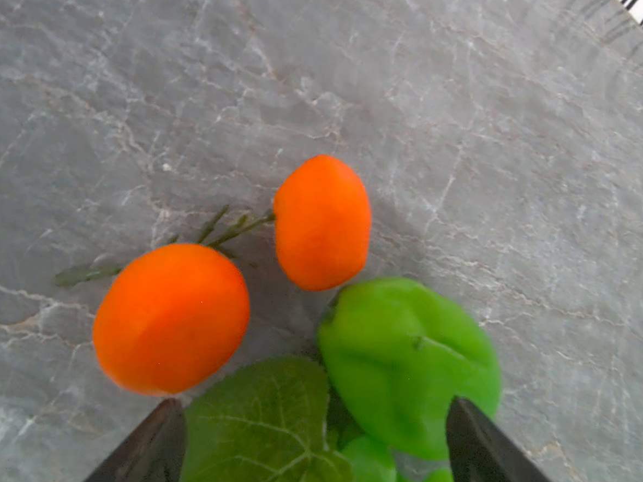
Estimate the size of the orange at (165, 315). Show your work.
Actual size ~ 3.8 cm
Opposite edges: (121, 271), (219, 368)
Apparent size = sqrt((219 - 121)**2 + (368 - 271)**2) = 138 px
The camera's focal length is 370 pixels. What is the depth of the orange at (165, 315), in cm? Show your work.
Distance = focal length * actual size / apparent size = 370 * 3.8 / 138 = 10.2 cm
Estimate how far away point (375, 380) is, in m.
0.110
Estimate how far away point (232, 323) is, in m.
0.108
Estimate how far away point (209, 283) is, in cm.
10.5
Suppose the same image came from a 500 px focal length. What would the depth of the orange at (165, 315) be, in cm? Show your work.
Distance = focal length * actual size / apparent size = 500 * 3.8 / 138 = 13.8 cm
